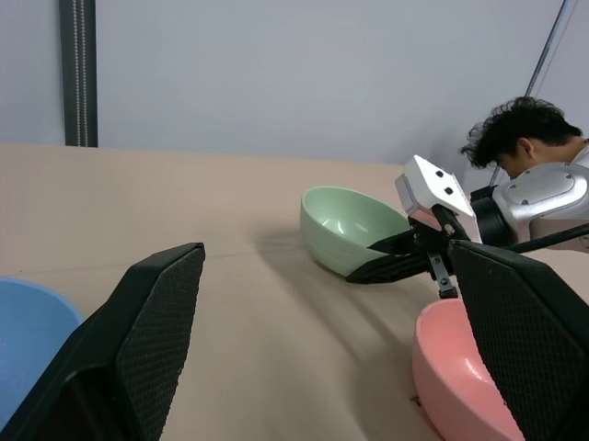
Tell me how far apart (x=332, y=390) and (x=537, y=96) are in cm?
134.9

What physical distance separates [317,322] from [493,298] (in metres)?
0.239

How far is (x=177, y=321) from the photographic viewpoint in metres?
0.079

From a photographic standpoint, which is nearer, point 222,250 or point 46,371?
point 46,371

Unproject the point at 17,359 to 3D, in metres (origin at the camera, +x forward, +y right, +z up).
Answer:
(0.198, -0.154, -0.076)

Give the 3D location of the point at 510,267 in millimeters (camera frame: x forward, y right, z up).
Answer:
(75, 44, -9)

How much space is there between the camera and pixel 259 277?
35.7cm

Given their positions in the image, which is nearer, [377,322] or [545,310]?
[545,310]

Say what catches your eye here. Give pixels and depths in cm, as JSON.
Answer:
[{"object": "person", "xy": [525, 142], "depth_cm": 95.5}]

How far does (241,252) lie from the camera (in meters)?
0.395

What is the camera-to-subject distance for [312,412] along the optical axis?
22.6 cm

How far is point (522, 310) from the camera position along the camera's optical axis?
70 mm

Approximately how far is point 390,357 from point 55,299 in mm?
233

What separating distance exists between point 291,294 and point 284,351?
0.076 m

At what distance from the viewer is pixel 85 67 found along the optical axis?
722mm

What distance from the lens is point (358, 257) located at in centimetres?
34.0

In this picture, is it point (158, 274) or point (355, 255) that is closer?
point (158, 274)

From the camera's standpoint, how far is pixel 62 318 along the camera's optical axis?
0.658 ft
